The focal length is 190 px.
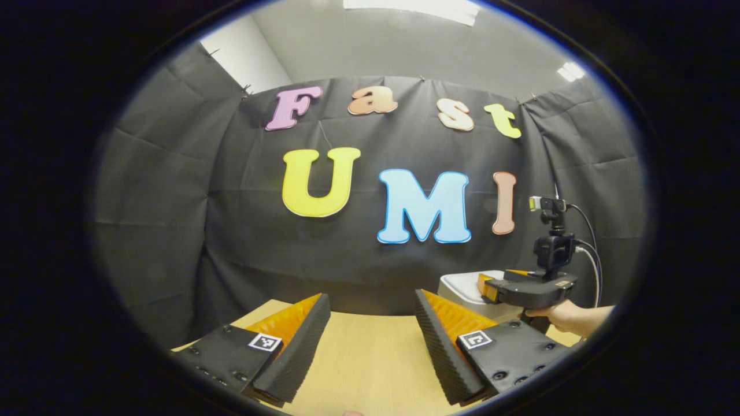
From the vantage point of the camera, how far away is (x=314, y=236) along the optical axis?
767mm

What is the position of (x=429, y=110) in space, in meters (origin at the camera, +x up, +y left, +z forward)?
(0.657, -0.342, 0.837)

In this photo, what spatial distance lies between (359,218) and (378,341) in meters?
0.572

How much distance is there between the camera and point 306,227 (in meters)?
0.771

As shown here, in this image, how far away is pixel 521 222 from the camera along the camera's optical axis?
75.6 centimetres

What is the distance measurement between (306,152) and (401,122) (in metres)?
0.500

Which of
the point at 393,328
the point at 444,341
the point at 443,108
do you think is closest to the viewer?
the point at 444,341

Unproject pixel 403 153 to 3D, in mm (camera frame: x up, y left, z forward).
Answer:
(315, -161, 802)

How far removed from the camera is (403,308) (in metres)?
0.734

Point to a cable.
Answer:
(592,254)

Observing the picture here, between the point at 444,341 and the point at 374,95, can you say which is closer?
the point at 444,341

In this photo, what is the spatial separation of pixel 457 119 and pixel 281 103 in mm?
1056

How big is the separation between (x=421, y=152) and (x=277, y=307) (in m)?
1.096

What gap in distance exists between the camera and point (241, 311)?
724 mm

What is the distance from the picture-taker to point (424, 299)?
13.1 cm

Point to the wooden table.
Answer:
(364, 358)

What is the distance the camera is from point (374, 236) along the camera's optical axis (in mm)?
765

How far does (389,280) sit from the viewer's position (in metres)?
0.744

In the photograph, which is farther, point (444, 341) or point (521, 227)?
point (521, 227)
